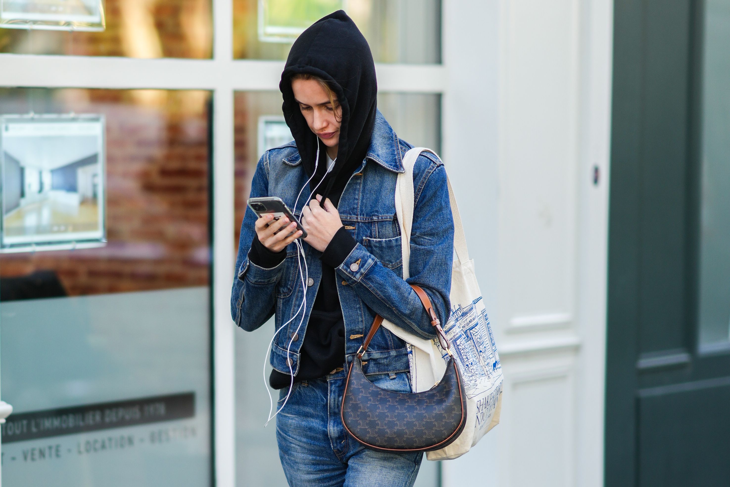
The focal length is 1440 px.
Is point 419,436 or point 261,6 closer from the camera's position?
point 419,436

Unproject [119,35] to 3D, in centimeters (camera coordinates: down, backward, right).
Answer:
(-82, -570, -97)

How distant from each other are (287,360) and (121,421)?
7.52ft

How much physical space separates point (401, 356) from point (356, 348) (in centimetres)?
16

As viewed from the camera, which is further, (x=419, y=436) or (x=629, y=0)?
(x=629, y=0)

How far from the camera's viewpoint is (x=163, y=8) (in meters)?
5.91

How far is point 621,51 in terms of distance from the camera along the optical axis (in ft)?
22.7

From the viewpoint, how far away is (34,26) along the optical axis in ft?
17.8

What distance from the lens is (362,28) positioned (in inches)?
262

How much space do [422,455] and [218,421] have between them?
245 centimetres

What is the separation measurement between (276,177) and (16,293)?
1.87 metres

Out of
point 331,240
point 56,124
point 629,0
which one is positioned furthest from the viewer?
point 629,0

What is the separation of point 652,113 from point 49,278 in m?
3.22

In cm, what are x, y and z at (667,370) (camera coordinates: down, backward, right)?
(67, -757, 159)

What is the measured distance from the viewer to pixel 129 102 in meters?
5.80

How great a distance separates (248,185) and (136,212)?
0.57 metres

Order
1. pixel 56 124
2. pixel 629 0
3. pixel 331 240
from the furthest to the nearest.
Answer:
1. pixel 629 0
2. pixel 56 124
3. pixel 331 240

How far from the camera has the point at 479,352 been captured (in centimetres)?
407

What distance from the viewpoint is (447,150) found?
272 inches

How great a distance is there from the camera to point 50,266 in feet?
18.5

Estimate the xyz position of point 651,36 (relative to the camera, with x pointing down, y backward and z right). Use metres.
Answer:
(-1.03, -7.15, 1.42)

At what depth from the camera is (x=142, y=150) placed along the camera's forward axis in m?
5.93

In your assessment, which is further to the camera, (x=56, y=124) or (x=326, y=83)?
(x=56, y=124)
